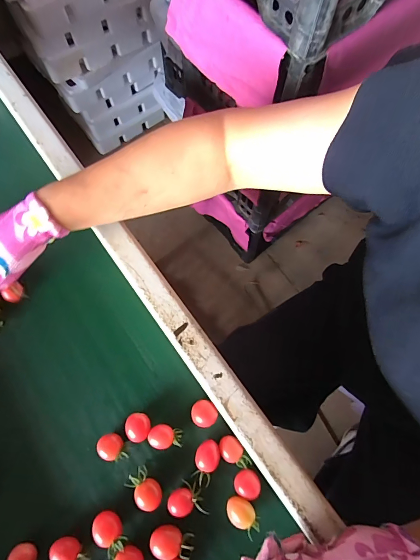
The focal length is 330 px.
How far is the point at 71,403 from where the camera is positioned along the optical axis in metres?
0.37

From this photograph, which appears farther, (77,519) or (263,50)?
(263,50)

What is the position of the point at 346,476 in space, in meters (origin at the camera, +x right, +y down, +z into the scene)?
(0.249, 0.359, 0.594)

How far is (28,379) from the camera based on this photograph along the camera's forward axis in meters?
0.38

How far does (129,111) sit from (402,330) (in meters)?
1.06

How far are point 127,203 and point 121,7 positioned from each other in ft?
2.39

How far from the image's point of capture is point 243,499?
1.080 feet

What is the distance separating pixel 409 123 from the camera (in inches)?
7.19

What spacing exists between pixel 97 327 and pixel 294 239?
28.38 inches

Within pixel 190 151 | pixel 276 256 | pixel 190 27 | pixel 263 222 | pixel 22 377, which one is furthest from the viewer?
pixel 276 256

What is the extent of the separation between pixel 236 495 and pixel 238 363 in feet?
0.79

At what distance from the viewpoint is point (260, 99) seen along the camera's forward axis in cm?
44.1

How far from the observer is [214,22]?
0.42 metres

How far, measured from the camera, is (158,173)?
0.32 meters

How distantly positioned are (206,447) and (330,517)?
12.9 centimetres

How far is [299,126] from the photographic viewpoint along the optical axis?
265 millimetres

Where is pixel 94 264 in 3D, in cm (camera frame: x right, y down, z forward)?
(-14.6, -2.0, 41.2)

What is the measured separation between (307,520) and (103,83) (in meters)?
1.05

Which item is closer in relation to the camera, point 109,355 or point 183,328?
point 183,328

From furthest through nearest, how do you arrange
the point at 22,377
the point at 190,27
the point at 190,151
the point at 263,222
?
the point at 263,222, the point at 190,27, the point at 22,377, the point at 190,151

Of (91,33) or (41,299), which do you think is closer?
(41,299)

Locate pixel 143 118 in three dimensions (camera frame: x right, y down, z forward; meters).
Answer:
(-0.223, -0.540, 1.091)

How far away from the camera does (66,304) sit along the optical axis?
404 millimetres
